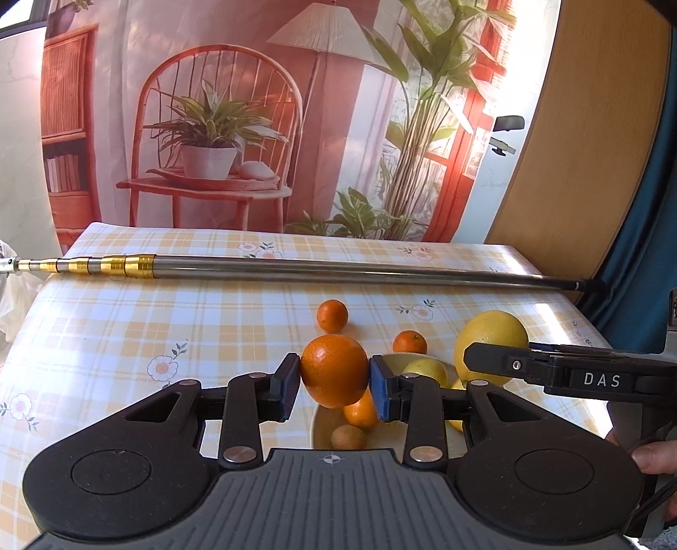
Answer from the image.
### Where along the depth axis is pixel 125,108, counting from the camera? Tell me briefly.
About 0.540 meters.

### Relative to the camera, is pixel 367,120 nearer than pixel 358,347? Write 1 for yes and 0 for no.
0

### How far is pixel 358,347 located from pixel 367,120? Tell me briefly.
Best guess: 0.684 meters.

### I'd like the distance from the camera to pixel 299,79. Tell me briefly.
That's 0.594 meters.

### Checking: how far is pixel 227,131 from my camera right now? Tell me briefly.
Around 0.643 meters.

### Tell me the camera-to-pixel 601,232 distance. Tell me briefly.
0.550 meters.

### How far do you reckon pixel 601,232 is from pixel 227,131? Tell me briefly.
They're about 0.923 meters apart.

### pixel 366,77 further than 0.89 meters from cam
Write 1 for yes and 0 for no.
0

